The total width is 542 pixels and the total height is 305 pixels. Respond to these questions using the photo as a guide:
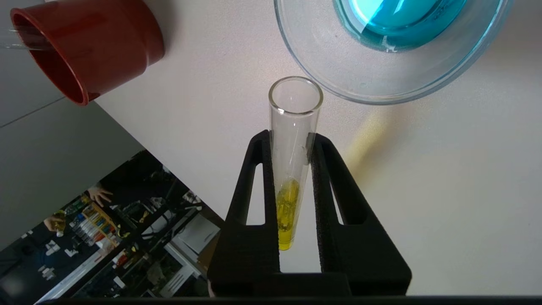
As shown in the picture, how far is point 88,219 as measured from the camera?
1.94 metres

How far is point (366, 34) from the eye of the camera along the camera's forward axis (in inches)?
5.99

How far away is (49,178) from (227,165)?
21.78 inches

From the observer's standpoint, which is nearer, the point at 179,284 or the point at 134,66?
the point at 134,66

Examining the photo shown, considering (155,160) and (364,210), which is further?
(155,160)

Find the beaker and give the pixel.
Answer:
[334,76]

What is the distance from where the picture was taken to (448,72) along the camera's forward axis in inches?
4.26

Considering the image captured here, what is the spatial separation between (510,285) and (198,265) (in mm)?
2555

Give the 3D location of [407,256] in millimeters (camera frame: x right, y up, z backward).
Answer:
(125, -96, -245)

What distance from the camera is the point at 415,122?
0.550ft

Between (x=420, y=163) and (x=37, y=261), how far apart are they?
3919 mm

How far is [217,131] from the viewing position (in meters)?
0.32

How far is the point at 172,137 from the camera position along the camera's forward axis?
39.8 cm

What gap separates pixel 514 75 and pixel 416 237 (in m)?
0.14

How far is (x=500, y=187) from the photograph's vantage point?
159 millimetres

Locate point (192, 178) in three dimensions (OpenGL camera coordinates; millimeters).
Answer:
(-125, -47, -448)

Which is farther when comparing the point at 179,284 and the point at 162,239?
the point at 179,284

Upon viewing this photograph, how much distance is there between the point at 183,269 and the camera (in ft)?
8.92
